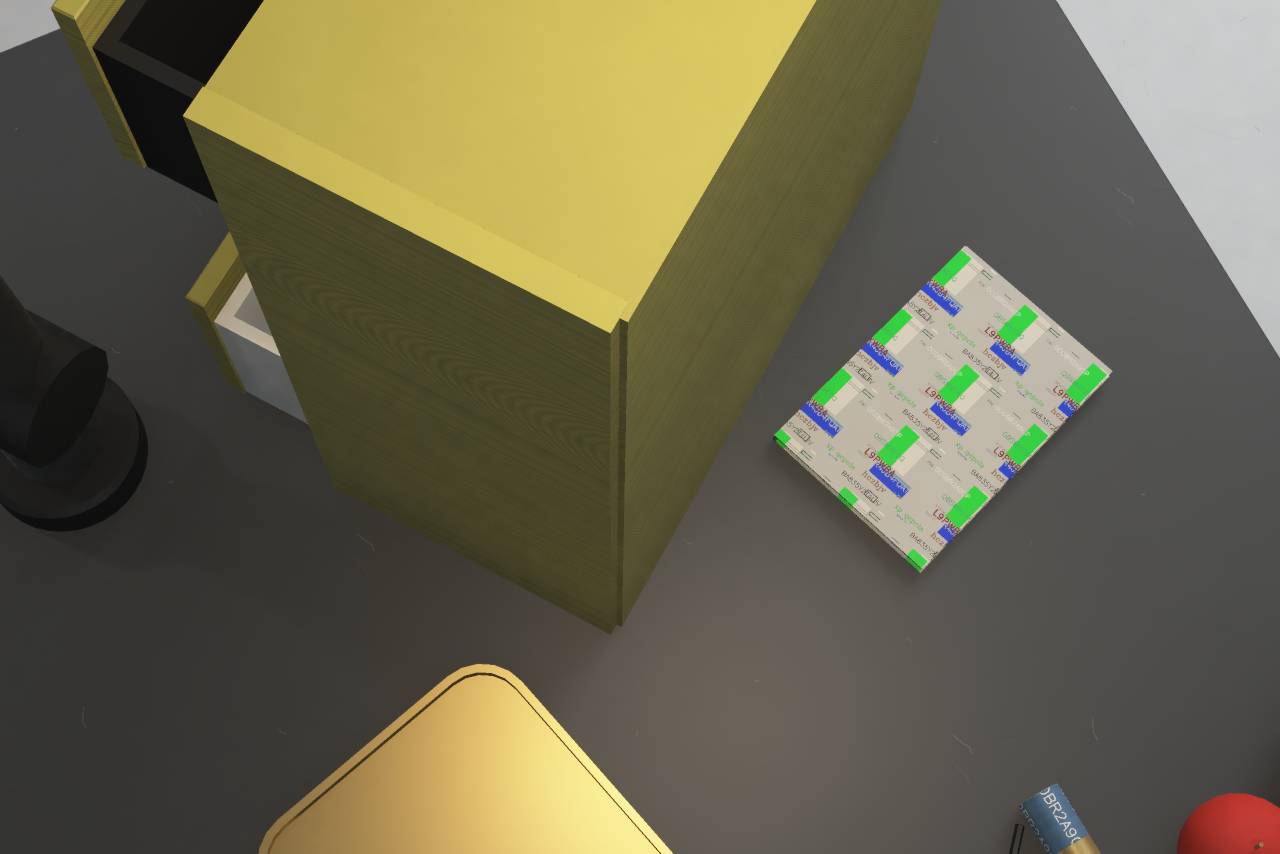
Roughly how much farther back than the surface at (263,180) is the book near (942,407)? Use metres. 0.45 m.
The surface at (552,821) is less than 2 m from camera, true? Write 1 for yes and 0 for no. 1
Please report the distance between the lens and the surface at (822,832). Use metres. 1.23 m.
